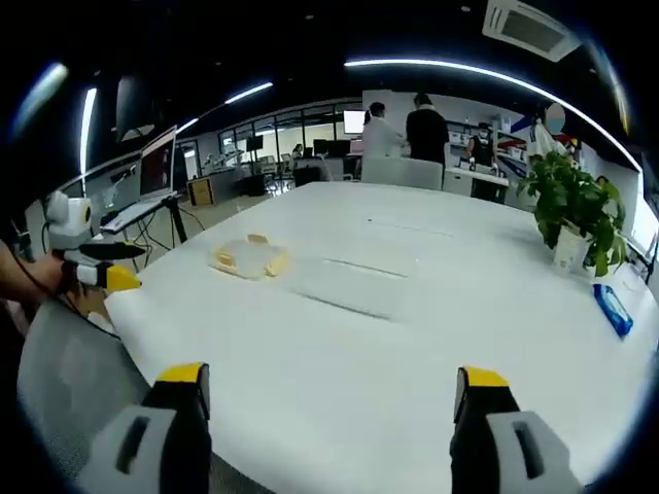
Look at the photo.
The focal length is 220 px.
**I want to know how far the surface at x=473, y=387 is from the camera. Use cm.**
7 cm.

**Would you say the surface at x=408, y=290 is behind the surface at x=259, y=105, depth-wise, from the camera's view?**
Nope.

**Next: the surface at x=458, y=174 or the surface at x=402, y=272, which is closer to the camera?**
The surface at x=402, y=272.

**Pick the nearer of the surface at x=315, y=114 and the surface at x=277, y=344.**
The surface at x=277, y=344.

